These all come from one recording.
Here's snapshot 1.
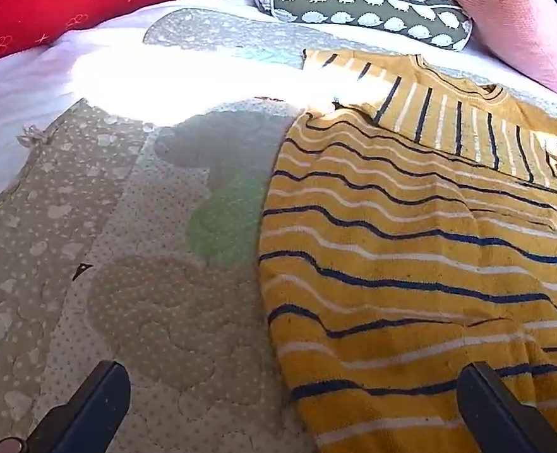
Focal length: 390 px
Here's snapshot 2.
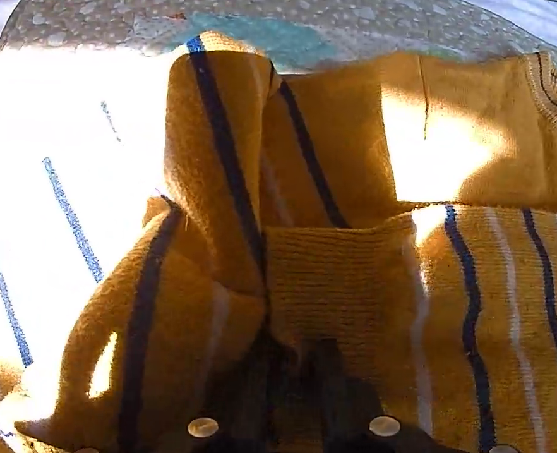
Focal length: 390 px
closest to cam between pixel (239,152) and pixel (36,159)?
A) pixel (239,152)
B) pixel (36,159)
A
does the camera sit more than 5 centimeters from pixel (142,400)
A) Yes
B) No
A
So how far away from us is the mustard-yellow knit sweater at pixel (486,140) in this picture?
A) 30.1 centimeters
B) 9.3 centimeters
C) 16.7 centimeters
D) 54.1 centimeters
C
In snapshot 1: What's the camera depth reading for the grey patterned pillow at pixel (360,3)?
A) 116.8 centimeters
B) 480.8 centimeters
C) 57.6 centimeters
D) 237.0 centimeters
C
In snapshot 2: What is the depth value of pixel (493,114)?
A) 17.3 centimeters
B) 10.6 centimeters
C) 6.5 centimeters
A
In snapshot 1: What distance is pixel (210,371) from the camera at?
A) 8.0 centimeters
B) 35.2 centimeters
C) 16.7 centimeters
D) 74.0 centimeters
C
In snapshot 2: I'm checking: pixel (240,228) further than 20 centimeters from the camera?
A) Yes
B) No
B
